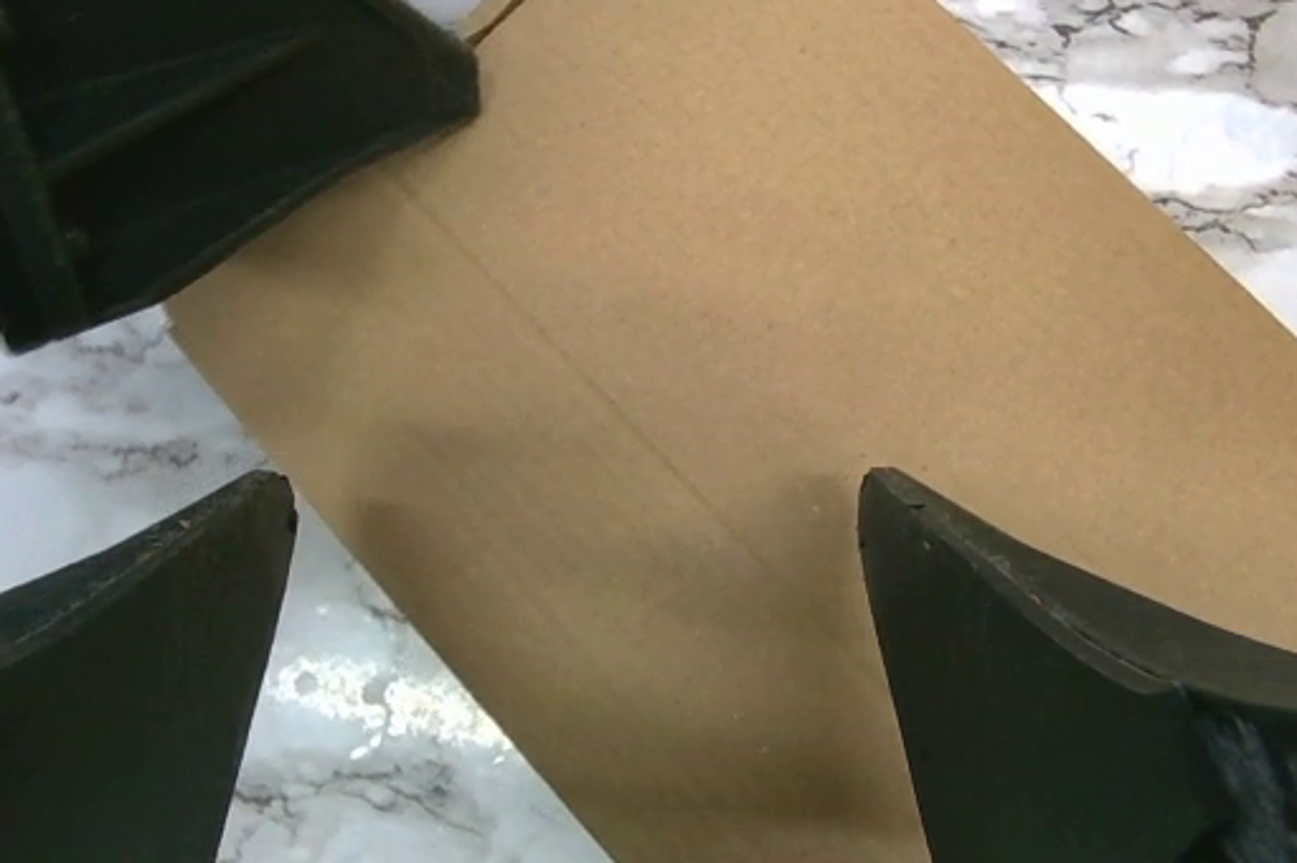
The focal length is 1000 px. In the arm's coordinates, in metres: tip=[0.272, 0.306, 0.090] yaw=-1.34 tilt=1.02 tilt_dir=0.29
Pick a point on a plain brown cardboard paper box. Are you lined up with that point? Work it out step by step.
Plain brown cardboard paper box: pixel (752, 244)
Where the gripper would land if lowered vertically: (584, 499)
Offset right in the image ≈ 0.029 m
Offset up in the image ≈ 0.042 m
Image right, in the arm's axes = (cos(yaw), sin(yaw)) = (cos(-1.34), sin(-1.34)) = (0.229, -0.973)
Image up, in the arm's axes = (-sin(yaw), cos(yaw)) = (0.973, 0.229)
Move = offset right * image right + offset up * image up = 0.029 * (0.229, -0.973) + 0.042 * (0.973, 0.229) = (0.048, -0.019) m
Target = tip + move = (0.272, 0.306) + (0.048, -0.019) = (0.320, 0.287) m
Distance to move = sqrt(0.048^2 + (-0.019)^2) = 0.052 m
Lined up (within 0.02 m)? 0.052 >= 0.02, so no
